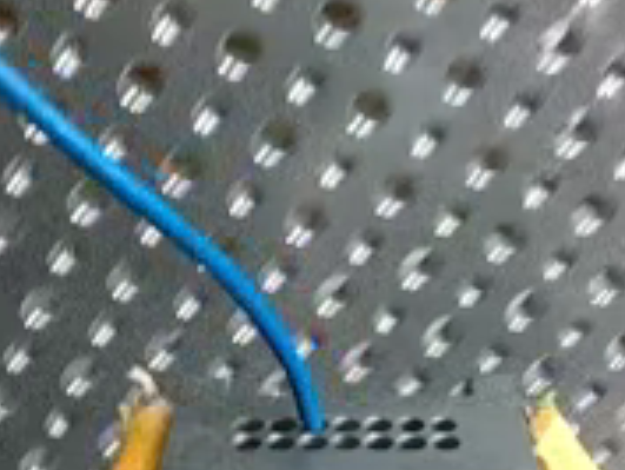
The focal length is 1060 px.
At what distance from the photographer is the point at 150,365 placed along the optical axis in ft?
0.790

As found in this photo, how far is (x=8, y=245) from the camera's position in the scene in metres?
0.223

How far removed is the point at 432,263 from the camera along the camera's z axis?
9.40 inches

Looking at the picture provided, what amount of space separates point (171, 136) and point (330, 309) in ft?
0.180

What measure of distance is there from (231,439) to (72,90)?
10.9 cm

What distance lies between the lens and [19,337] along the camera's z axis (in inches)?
9.18

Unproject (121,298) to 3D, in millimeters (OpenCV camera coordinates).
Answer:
(-42, 14, 232)

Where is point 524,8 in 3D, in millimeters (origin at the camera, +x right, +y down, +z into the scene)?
(41, -44, 210)

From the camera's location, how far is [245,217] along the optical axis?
0.225 meters

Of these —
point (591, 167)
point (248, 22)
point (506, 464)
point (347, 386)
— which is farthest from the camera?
point (347, 386)

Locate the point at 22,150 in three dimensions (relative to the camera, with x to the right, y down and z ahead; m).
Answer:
(-0.057, -0.017, 0.213)

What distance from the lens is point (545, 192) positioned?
23.3 cm

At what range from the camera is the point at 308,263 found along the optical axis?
0.232 meters

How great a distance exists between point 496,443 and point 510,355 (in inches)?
5.40

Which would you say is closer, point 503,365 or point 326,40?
point 326,40

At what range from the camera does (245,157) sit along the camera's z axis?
219mm

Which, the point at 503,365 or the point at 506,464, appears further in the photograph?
the point at 503,365

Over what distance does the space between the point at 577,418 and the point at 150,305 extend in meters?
0.110

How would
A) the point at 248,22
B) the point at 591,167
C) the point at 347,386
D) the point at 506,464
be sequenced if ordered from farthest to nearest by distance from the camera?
the point at 347,386 > the point at 591,167 > the point at 248,22 > the point at 506,464

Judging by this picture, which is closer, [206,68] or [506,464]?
[506,464]

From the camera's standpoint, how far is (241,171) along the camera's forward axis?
22.0 cm

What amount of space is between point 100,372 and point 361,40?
3.75 inches

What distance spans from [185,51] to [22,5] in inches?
1.20
